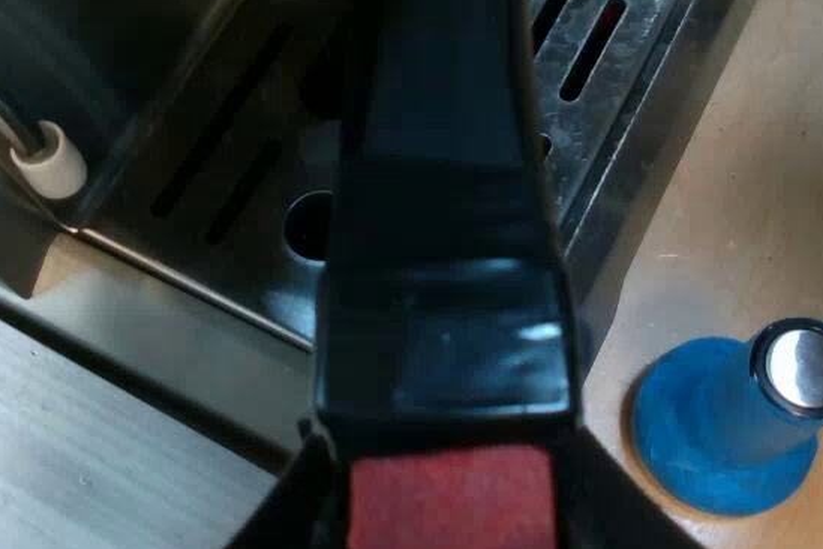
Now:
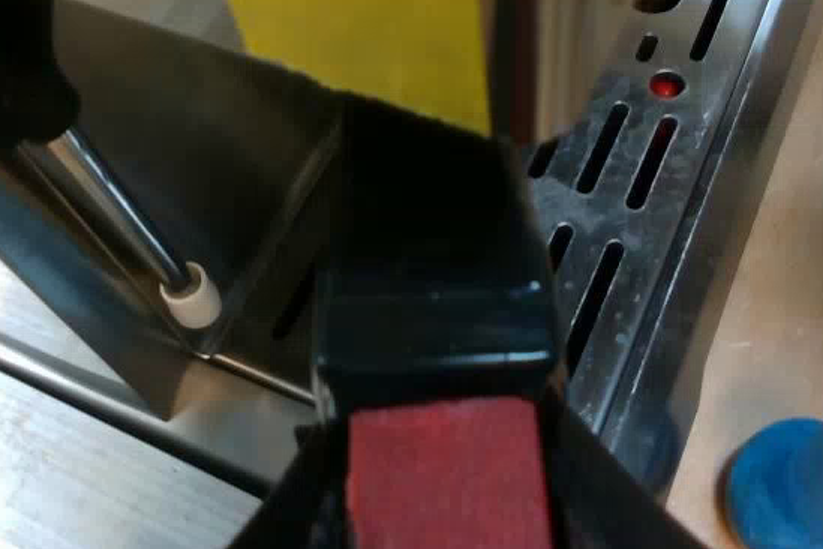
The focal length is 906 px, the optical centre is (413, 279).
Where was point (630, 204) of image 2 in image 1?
[564, 95]
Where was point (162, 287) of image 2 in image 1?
[12, 148]
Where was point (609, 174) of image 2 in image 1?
[544, 59]
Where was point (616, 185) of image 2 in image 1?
[551, 71]
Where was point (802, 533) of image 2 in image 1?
[706, 457]
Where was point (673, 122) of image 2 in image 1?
[622, 4]
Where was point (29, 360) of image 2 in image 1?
out of view
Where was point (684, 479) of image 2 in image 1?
[593, 391]
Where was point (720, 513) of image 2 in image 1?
[624, 430]
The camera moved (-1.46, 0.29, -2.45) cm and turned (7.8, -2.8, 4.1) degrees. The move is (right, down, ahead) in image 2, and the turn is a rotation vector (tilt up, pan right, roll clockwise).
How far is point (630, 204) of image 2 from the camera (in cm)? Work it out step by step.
Same point in image 1: (564, 95)
Lens distortion: small
With the camera's turn undone = (564, 95) rotated by (-7.8, 2.8, -4.1) degrees = (598, 208)
Parallax in x = 598 - 630 = -32 px
Pixels from centre = 598 - 413 = 185 px
Depth = (focal length * move right - pixels from centre * move ahead) / parallax = (906 * (-1.46) - 185 * (-2.45)) / (-32) = (-1322.76 - (-453.25)) / (-32) = -869.51 / (-32) = 27.2 cm
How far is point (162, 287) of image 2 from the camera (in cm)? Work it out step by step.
Same point in image 1: (12, 148)
Lens distortion: small
With the camera's turn undone = (12, 148) rotated by (-7.8, 2.8, -4.1) degrees = (63, 300)
Parallax in x = 63 - 162 = -99 px
Pixels from centre = 63 - 413 = -350 px
Depth = (focal length * move right - pixels from centre * move ahead) / parallax = (906 * (-1.46) - (-350) * (-2.45)) / (-99) = (-1322.76 - 857.5) / (-99) = -2180.26 / (-99) = 22.0 cm
